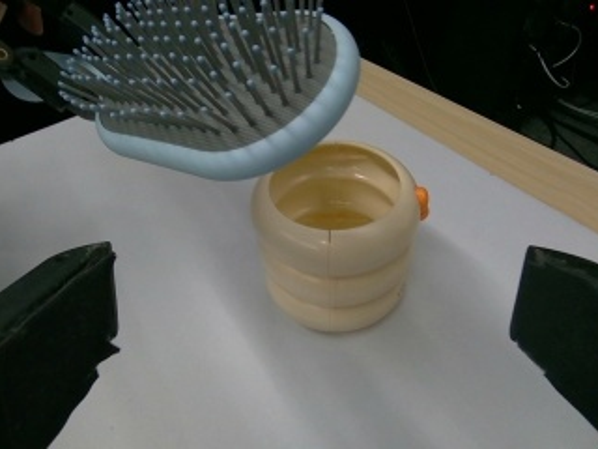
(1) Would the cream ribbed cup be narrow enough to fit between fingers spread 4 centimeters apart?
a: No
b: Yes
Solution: a
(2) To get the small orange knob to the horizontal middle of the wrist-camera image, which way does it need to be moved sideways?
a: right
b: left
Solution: b
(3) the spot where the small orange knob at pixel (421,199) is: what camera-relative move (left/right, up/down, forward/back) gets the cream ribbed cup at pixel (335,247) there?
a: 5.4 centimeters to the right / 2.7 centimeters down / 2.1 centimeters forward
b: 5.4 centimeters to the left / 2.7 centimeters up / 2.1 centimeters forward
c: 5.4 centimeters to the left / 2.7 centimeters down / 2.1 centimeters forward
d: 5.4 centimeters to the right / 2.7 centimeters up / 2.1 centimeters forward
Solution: d
